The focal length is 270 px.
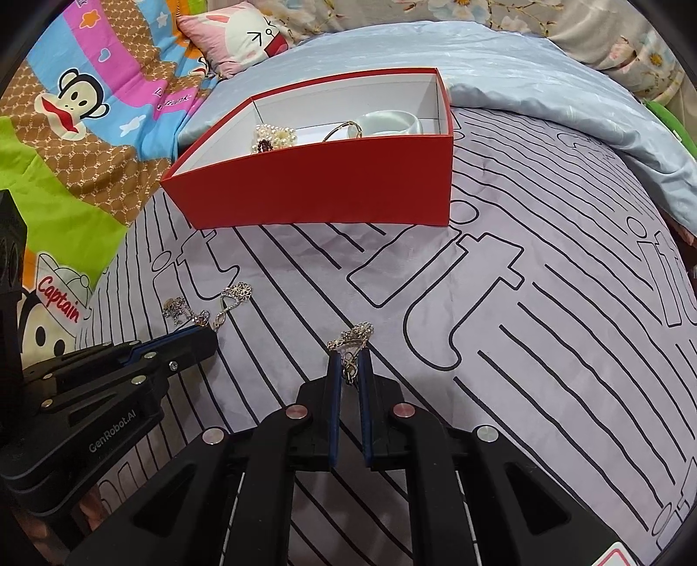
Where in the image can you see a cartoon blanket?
(87, 109)

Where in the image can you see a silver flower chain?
(353, 337)

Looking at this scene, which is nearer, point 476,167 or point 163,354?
point 163,354

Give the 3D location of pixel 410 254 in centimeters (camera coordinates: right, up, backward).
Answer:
(3.7, 2.4, -16.1)

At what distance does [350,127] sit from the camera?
22.3 centimetres

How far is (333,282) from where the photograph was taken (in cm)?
16.3

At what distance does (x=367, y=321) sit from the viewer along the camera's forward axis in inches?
5.75

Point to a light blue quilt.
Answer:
[544,87]

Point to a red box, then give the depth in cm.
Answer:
(317,186), 15.9 cm

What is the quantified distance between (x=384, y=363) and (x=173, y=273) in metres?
0.20

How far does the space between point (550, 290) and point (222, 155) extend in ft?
1.05

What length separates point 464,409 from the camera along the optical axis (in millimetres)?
112

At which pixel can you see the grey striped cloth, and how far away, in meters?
(522,304), 0.129 meters

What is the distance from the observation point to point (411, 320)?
141 millimetres

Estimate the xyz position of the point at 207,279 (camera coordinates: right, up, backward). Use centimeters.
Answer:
(-11.1, 1.1, -19.1)

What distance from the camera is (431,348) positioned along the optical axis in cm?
13.1

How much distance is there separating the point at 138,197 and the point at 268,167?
420 mm

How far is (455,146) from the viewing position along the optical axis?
21.3 centimetres

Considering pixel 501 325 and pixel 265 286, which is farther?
pixel 265 286

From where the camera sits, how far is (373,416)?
7.3 centimetres

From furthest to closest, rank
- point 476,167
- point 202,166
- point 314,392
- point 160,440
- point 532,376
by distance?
point 202,166, point 476,167, point 160,440, point 532,376, point 314,392

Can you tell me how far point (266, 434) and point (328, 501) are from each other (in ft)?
0.25

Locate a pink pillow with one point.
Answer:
[244,34]
